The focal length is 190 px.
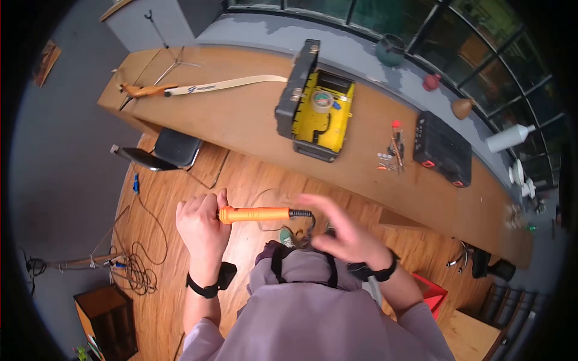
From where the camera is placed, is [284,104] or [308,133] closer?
[284,104]

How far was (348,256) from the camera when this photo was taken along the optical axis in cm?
27.3

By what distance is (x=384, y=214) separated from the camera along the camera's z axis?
148.2 centimetres

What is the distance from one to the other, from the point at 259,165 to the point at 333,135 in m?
0.900

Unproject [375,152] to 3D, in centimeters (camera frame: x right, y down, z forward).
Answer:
(37.0, -14.5, 74.7)

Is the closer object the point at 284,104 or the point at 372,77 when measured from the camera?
the point at 284,104

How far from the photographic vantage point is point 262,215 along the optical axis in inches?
9.91

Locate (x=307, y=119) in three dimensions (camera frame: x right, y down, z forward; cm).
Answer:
(6.7, -27.5, 73.9)

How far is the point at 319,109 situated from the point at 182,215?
2.202 feet

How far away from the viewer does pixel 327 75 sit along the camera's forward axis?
70.2 cm

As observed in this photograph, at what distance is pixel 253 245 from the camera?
1390 millimetres

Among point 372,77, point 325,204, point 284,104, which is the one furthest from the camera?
point 372,77

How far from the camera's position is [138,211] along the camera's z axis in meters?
1.401

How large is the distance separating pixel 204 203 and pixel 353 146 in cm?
67.2

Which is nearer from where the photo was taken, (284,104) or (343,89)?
(284,104)

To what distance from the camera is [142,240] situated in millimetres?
1373

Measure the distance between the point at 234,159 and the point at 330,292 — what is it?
1390 mm

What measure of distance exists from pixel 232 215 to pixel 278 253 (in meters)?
0.390

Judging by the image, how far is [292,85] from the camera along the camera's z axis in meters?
0.474

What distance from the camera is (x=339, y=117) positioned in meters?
0.757

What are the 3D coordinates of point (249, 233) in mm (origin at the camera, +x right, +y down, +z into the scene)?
(-335, 394, 1441)

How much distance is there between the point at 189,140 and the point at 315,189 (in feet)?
3.329

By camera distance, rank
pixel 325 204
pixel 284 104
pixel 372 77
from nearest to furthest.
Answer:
pixel 325 204 → pixel 284 104 → pixel 372 77
